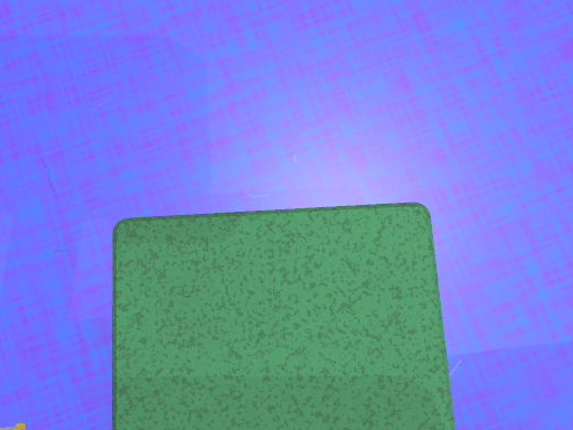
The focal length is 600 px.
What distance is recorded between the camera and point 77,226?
0.453 feet

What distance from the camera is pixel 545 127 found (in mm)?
146

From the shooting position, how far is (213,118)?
0.475ft

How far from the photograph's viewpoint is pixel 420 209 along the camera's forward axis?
0.107 metres

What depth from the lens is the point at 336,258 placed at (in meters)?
0.105

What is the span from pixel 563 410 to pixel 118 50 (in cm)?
13.2

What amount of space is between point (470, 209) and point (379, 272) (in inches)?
1.81

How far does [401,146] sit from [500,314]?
0.146 ft

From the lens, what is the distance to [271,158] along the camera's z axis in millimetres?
143

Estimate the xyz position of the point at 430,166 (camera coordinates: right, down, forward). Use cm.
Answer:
(3.4, -1.1, 14.3)

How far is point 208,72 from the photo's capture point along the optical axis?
0.484 ft

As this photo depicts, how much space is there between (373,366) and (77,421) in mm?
69

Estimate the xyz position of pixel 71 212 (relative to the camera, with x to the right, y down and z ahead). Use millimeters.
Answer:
(-51, -1, 139)

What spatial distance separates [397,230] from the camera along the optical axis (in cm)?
10.6

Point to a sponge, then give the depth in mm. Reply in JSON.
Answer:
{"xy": [281, 370], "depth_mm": 100}
